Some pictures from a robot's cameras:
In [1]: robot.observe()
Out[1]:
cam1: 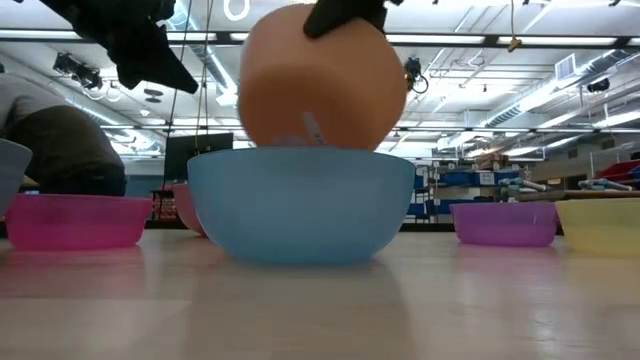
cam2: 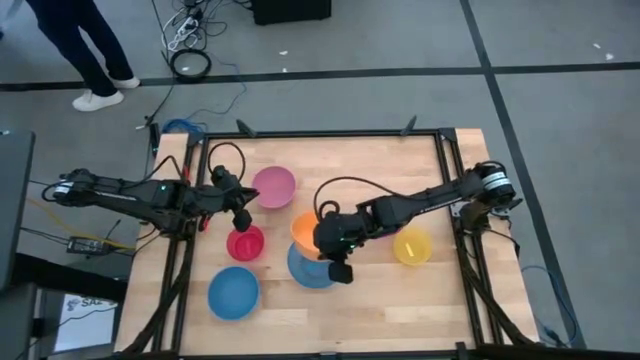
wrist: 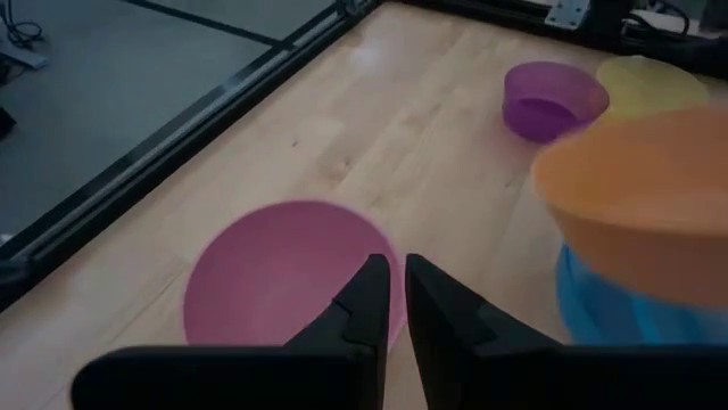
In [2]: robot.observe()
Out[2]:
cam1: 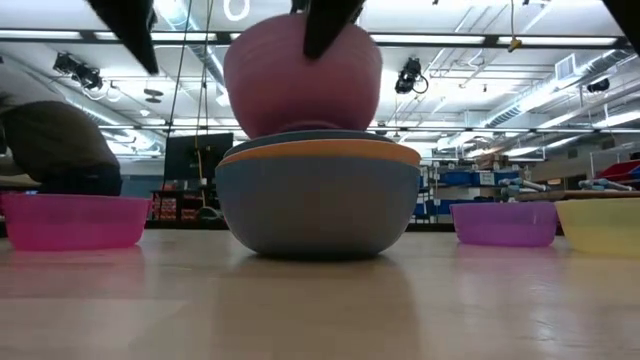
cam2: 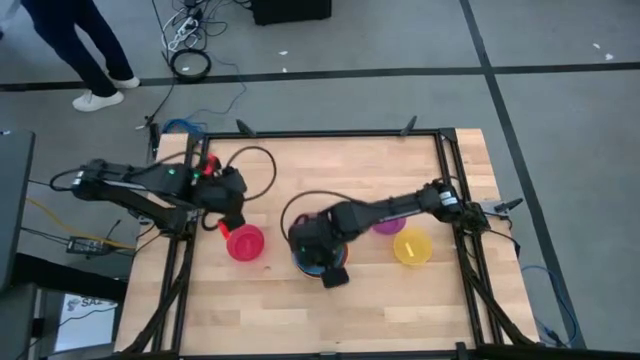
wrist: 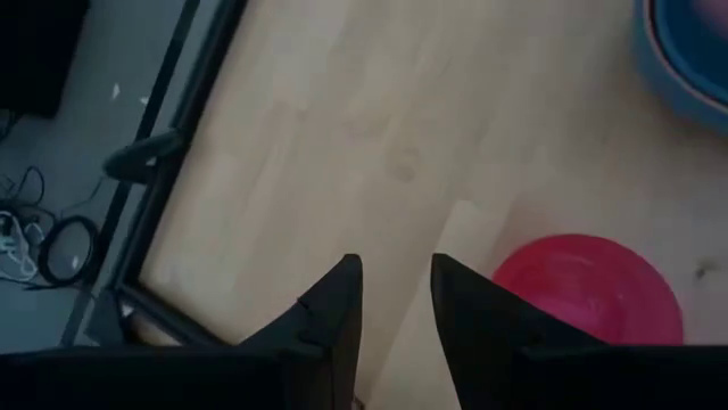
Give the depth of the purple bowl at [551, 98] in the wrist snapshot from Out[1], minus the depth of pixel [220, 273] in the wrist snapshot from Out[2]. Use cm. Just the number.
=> 9.4
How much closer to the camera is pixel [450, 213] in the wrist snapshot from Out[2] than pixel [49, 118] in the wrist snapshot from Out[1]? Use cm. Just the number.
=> 126.7
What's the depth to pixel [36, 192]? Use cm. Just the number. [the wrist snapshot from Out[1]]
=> 132.5
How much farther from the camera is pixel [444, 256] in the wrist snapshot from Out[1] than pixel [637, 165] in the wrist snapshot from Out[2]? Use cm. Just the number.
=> 6.4
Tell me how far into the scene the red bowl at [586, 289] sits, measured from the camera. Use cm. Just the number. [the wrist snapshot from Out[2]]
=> 28.1
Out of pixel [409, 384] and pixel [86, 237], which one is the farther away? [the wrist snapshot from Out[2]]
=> pixel [86, 237]
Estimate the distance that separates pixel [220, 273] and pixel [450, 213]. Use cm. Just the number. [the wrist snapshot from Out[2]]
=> 24.7
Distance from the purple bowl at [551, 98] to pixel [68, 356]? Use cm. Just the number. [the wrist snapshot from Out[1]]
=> 58.0
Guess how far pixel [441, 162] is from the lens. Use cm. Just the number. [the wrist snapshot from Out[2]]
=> 32.5
